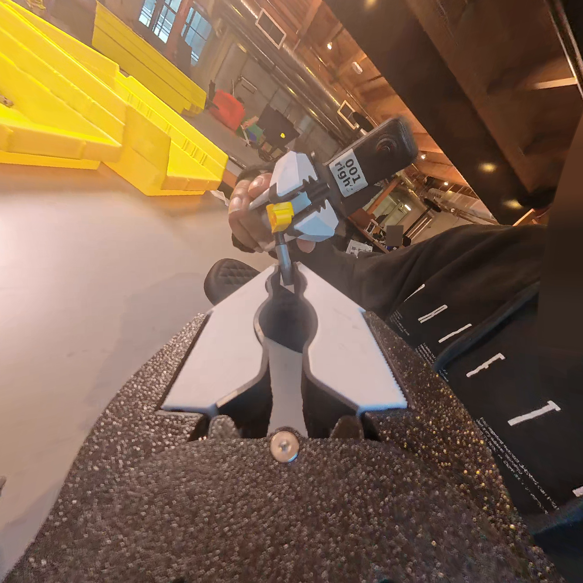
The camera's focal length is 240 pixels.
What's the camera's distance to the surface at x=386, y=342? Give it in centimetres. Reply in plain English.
The range from the camera to the surface at x=386, y=342 is 8.3 centimetres.
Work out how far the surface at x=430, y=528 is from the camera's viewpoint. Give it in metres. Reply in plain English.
Along the camera's viewing axis, the surface at x=430, y=528 is 0.041 metres out.
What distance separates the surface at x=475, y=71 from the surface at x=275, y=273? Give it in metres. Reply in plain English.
Going straight from the surface at x=475, y=71 to the surface at x=275, y=273 covers 4.637 metres.
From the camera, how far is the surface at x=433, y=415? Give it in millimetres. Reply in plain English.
The surface at x=433, y=415 appears at a camera distance of 62 millimetres.
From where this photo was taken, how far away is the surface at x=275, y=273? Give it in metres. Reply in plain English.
In camera coordinates, the surface at x=275, y=273 has a depth of 0.123 metres.
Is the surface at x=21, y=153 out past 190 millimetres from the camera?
Yes
